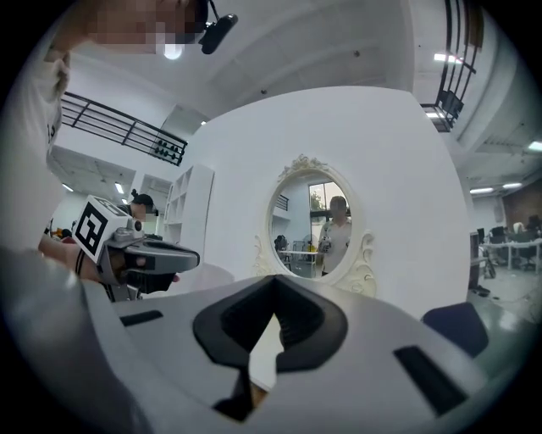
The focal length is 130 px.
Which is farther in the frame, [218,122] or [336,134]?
[218,122]

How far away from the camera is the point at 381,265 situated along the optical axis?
1.309ft

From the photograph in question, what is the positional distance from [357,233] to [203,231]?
127.1cm

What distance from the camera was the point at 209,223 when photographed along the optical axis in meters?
1.16

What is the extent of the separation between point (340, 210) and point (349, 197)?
0.07 m

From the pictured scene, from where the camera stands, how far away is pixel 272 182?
0.78 meters

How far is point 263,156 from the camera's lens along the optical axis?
0.88 meters

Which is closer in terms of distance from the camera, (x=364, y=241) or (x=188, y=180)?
(x=364, y=241)

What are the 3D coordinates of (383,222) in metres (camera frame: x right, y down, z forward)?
(0.450, 0.035, 0.426)

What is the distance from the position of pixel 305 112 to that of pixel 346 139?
407 millimetres

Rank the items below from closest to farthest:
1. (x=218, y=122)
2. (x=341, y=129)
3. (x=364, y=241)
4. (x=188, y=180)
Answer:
(x=364, y=241) < (x=341, y=129) < (x=188, y=180) < (x=218, y=122)

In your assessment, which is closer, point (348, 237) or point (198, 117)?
point (348, 237)

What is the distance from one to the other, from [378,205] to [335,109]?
64.1 centimetres

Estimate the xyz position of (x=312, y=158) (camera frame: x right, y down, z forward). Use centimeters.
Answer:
(21.8, -30.4, 64.5)

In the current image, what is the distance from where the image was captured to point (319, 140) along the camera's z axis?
0.64m

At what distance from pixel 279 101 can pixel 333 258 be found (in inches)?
52.30

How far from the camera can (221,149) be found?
4.377 feet

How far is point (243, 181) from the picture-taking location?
95.4 centimetres

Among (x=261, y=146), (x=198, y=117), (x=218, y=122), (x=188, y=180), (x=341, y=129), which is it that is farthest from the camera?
(x=198, y=117)

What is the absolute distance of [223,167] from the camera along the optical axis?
1197mm

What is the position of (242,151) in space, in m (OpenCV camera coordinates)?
(-0.268, -0.557, 1.055)

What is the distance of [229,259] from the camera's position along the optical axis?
900 millimetres

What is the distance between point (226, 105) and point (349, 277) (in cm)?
503.0
